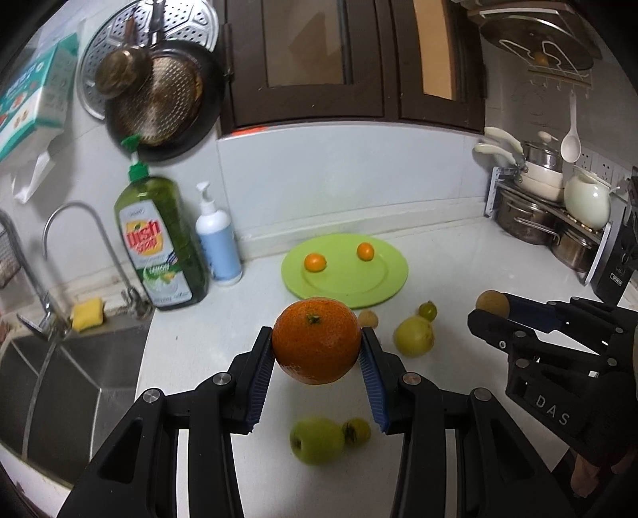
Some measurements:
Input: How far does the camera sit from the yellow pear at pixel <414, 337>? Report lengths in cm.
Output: Approximately 25.7 cm
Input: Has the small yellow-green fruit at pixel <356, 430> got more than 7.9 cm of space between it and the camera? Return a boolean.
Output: True
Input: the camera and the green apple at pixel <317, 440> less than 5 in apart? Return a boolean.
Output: False
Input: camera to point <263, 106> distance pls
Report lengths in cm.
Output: Approximately 40.5 cm
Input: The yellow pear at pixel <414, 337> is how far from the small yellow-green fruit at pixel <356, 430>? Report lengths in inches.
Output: Approximately 4.9 in
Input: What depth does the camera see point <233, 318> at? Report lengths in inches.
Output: Approximately 14.1 in
